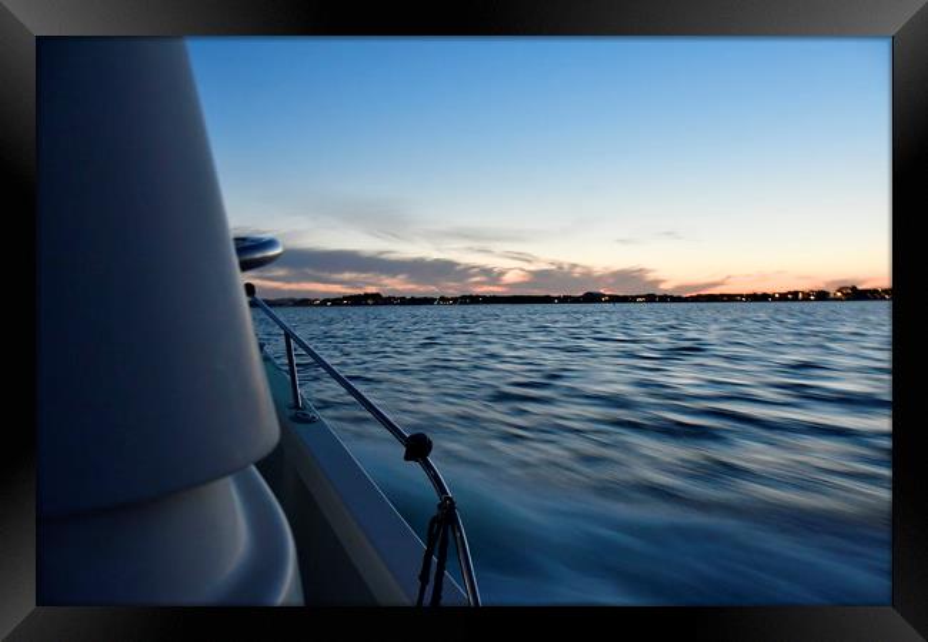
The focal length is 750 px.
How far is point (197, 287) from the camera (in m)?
1.64
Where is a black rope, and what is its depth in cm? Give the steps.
Position in the image: (443, 551)
Opposite edges: (429, 604), (447, 495)
Apparent span = √((447 − 429)² + (604 − 495)²) = 110 px
Physical span ≈ 27.0 cm
Depth = focal length × physical span ÷ apparent span = 750 × 27.0 ÷ 110 = 184.1 cm
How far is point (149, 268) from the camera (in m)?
1.60
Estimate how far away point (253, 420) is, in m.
1.69
